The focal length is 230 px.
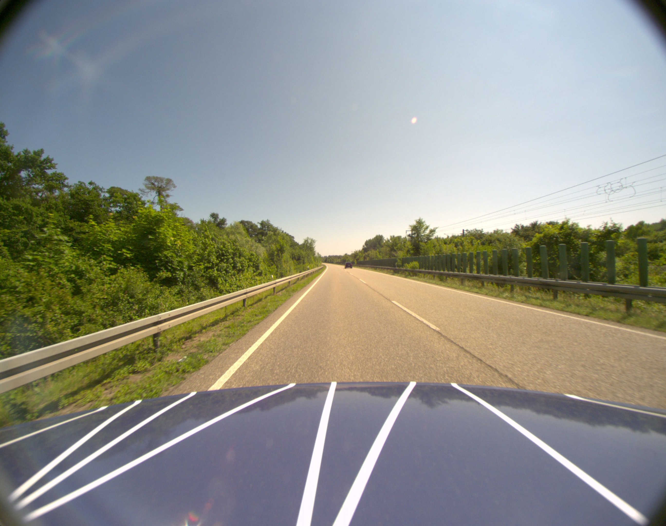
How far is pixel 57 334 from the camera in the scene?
472cm

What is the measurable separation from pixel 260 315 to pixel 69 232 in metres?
39.2

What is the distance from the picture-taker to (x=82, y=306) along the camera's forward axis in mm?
5241

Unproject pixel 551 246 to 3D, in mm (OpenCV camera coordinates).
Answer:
(11117, -980, 12002)

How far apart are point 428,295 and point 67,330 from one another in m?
11.9

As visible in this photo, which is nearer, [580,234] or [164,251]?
[164,251]

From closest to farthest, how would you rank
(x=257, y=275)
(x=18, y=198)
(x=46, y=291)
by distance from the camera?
(x=46, y=291) < (x=257, y=275) < (x=18, y=198)

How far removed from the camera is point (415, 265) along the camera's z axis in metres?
21.4

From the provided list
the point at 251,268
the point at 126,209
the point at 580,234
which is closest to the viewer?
the point at 580,234

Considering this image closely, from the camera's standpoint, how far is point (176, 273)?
9087 mm

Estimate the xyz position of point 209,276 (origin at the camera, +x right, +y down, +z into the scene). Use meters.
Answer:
(-6.13, 0.53, 11.50)

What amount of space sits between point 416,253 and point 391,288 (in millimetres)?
17789

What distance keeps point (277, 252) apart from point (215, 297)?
16.8 metres

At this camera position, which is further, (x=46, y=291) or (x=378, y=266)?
(x=378, y=266)

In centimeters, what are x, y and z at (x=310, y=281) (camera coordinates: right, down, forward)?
(-215, 141, 2086)

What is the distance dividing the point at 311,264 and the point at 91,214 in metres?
38.3

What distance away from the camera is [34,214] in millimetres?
20517

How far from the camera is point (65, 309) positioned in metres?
5.28

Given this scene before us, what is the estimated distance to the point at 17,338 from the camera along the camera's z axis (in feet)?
16.1

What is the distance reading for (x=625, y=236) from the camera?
10045 mm

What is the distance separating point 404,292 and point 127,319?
36.5 feet

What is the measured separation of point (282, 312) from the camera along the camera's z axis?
8.12 meters

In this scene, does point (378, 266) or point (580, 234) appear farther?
point (378, 266)
